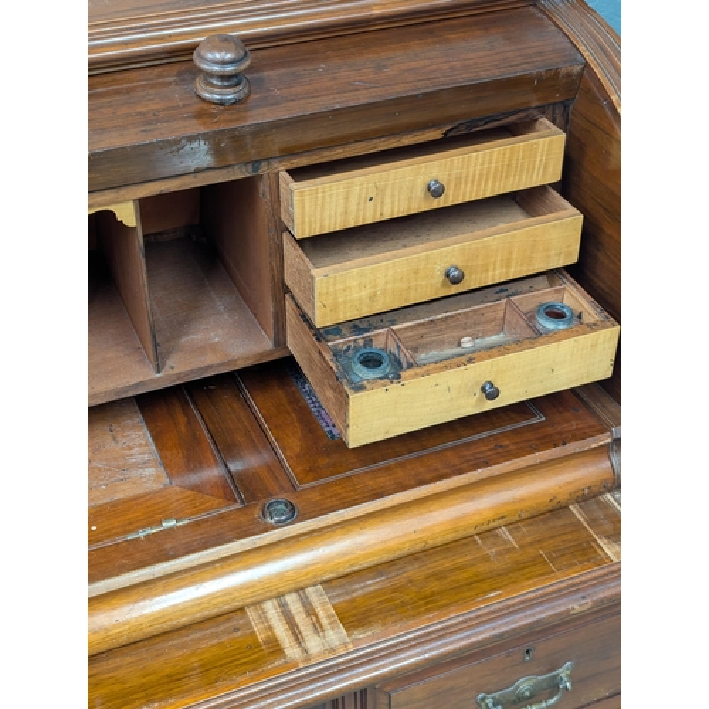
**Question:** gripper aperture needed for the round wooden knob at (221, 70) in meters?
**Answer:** 0.05m

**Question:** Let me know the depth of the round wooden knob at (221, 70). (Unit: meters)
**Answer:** 1.55m

